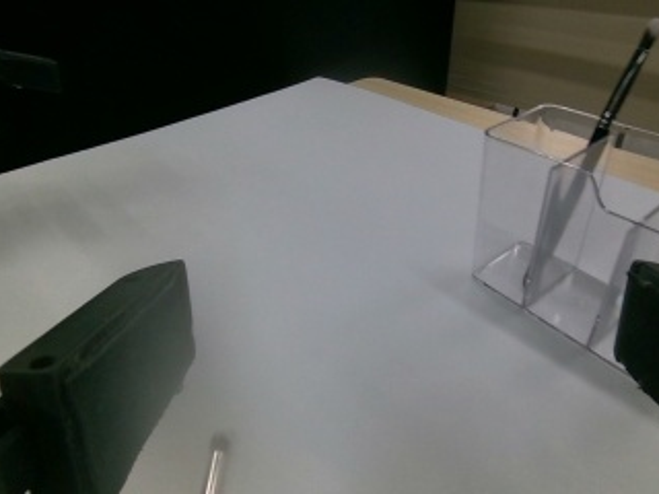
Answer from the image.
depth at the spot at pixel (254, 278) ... 31.1 cm
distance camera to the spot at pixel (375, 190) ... 38.7 cm
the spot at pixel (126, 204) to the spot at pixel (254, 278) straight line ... 17.4 cm
